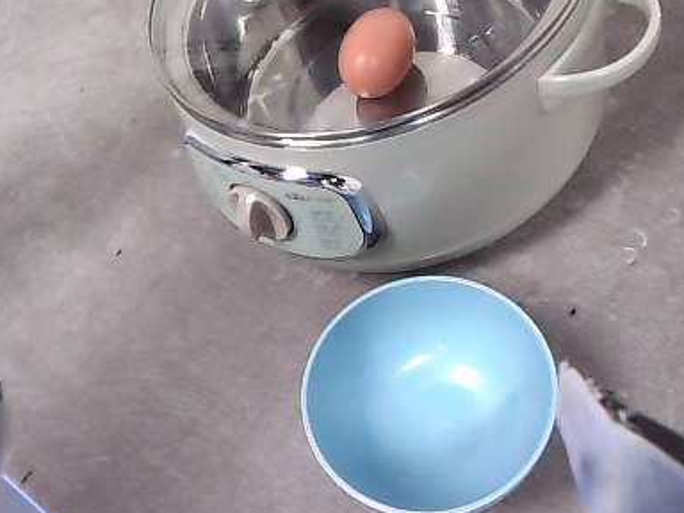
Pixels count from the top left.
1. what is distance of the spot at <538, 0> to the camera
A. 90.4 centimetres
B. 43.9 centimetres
B
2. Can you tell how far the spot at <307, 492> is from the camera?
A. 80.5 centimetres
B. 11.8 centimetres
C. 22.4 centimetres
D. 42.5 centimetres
D
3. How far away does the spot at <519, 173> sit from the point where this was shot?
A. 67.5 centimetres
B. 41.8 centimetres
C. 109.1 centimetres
B
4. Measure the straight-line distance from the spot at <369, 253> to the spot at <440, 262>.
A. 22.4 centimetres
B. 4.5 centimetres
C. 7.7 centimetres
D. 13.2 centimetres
B
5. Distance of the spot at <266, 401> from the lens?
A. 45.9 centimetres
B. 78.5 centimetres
A
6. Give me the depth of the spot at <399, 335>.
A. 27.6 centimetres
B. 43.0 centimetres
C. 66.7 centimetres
B
